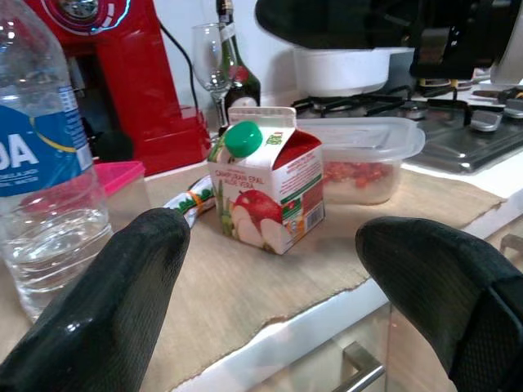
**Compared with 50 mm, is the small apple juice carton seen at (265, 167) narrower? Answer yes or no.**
No.

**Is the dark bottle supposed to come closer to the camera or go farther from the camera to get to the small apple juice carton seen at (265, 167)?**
Closer.

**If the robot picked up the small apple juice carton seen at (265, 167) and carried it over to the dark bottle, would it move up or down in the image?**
Up.

